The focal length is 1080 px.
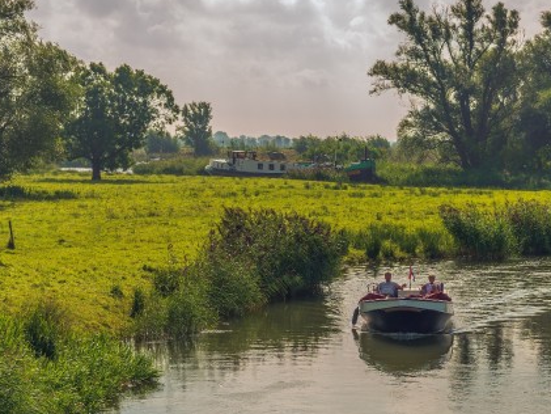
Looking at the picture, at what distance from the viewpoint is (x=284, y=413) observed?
23.6 metres

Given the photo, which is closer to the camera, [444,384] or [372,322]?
[444,384]

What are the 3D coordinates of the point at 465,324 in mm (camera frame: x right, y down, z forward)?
(6379, 3938, 36284)

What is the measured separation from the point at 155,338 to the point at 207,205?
40.4m

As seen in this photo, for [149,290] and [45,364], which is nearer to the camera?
[45,364]

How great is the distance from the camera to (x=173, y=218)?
62.9 metres

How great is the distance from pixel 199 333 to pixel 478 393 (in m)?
10.6

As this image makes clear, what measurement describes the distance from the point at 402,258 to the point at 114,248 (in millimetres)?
14830

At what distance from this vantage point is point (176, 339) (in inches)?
1272

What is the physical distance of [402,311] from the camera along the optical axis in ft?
111

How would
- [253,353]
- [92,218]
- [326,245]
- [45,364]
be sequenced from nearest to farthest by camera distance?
[45,364]
[253,353]
[326,245]
[92,218]

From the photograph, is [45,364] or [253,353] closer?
[45,364]

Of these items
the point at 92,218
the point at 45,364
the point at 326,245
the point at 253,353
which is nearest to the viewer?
the point at 45,364

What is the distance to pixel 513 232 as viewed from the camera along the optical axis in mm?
56676

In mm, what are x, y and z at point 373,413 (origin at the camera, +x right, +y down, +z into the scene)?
(2169, 4555, 23832)

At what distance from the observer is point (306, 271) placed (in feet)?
138

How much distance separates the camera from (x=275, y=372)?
92.1ft

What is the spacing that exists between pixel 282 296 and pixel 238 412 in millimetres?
17203

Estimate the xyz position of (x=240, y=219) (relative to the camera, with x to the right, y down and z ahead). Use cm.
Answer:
(-139, 49, 4252)

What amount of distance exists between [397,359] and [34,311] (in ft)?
33.5

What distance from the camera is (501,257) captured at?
55.0 metres

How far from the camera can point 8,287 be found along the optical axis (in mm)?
33970

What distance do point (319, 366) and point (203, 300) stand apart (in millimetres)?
6701
